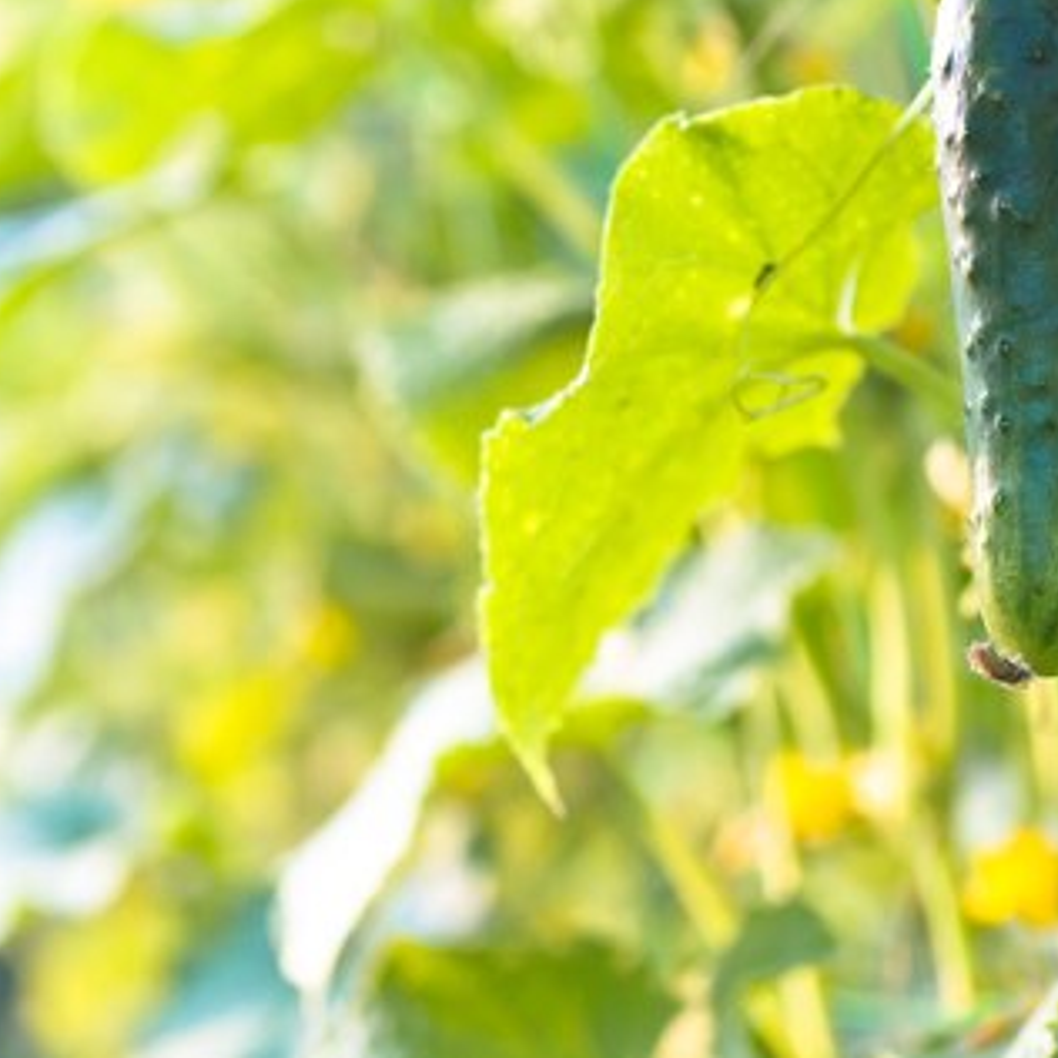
What's the distance to the green leaf at (691, 369) from the camera position?
A: 581mm B: 822mm
-> A
